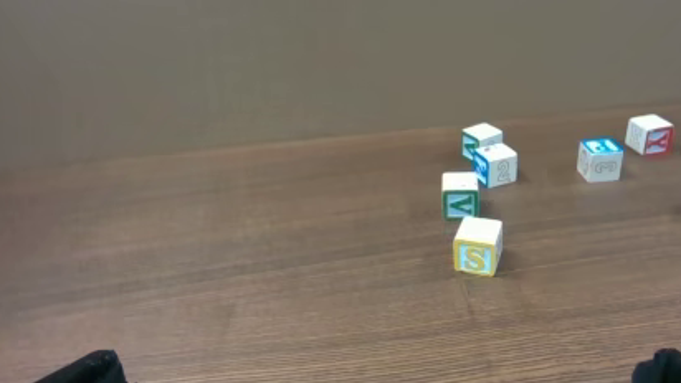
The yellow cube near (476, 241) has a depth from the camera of 370 millimetres.
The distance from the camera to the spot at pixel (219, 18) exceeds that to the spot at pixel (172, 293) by 156 millimetres.
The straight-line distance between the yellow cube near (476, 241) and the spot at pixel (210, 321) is 190 millimetres.
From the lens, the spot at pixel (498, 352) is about 315 millimetres away.
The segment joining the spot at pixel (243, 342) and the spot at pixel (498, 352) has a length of 160 millimetres.
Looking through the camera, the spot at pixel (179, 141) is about 627 millimetres away.
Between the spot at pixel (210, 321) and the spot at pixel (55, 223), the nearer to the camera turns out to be the spot at pixel (210, 321).
